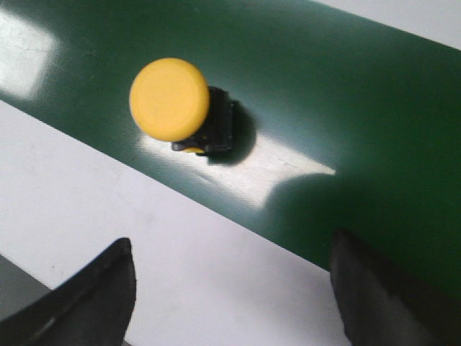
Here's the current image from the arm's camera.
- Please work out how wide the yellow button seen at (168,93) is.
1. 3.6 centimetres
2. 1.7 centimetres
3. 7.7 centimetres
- 1.
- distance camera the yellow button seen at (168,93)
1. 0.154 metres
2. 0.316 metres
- 1.
